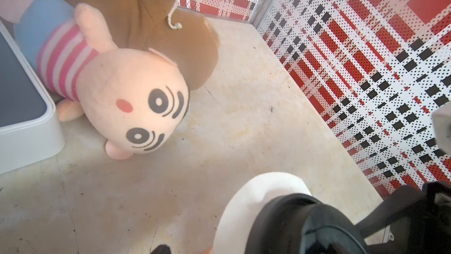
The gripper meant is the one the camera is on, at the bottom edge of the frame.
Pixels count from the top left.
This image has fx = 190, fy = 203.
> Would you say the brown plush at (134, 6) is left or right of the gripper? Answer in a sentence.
Horizontally, the brown plush at (134, 6) is offset from the gripper to the left.
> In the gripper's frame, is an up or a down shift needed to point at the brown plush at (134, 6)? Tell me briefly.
The gripper should go up.
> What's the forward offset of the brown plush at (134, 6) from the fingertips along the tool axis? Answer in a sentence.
The approach-axis offset between the TCP and the brown plush at (134, 6) is 0.212 m.
